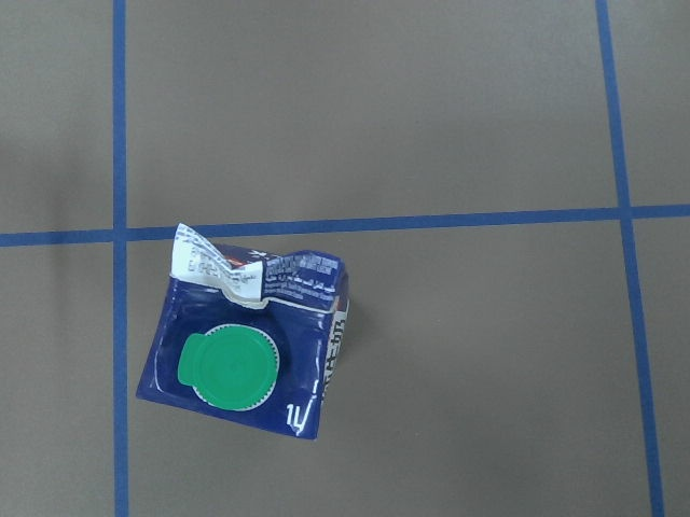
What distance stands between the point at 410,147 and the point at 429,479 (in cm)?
26.0

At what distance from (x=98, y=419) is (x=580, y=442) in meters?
0.368

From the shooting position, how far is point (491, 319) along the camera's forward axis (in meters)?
0.394

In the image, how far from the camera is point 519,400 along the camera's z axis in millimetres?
388

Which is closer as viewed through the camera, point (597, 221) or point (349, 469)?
point (349, 469)

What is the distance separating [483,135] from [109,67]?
0.308 m

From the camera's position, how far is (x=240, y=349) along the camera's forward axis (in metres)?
0.189

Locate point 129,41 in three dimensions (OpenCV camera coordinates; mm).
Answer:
(-175, -179, 407)

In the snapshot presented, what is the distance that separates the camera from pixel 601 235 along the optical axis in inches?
15.87

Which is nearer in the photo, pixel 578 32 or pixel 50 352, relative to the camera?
pixel 50 352

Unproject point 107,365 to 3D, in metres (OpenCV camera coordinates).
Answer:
(-0.181, 0.079, 0.381)

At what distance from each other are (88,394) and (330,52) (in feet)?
1.080

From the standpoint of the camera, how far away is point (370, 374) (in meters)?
0.387

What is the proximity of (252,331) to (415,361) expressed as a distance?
0.221m

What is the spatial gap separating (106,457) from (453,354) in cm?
27.3

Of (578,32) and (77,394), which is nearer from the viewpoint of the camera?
(77,394)

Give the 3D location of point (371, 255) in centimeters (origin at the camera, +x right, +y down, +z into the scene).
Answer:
(2.0, -0.4, 39.6)

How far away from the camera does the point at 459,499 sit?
379 mm

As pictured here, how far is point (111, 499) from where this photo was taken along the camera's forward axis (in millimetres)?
371

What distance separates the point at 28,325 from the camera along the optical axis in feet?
1.252

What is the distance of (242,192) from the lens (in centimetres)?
39.7
